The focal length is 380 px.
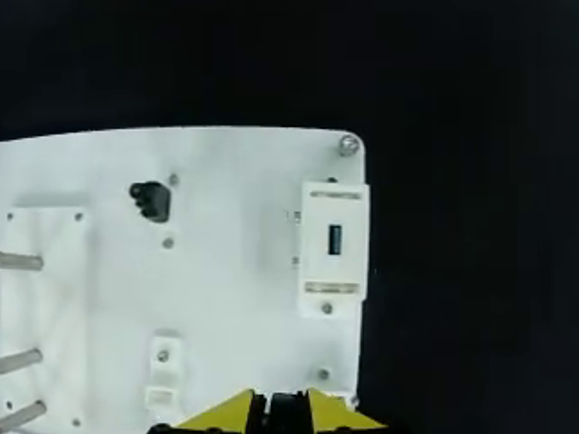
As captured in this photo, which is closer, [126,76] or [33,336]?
[33,336]

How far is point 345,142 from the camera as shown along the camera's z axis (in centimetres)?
17.9

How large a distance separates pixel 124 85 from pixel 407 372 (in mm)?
222

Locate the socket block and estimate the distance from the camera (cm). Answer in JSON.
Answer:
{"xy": [332, 243], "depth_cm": 15.7}

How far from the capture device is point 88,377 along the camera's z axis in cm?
16.3

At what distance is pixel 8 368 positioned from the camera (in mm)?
132

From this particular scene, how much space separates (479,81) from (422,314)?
0.144 meters

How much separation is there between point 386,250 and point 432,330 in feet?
0.159

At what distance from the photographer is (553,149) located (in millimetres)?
195

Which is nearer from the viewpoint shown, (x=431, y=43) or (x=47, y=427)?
(x=47, y=427)

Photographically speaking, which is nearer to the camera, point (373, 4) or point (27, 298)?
point (27, 298)

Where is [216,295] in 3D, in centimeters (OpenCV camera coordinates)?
(-3.5, 3.6, 17.3)

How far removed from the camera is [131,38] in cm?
20.5

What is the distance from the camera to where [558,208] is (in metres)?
0.189

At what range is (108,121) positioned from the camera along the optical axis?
0.195 meters

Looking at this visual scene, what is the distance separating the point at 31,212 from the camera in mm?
176

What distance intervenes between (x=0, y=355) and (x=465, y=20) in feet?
1.169

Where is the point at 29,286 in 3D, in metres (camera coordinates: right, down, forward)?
(-0.142, 0.033, 0.170)
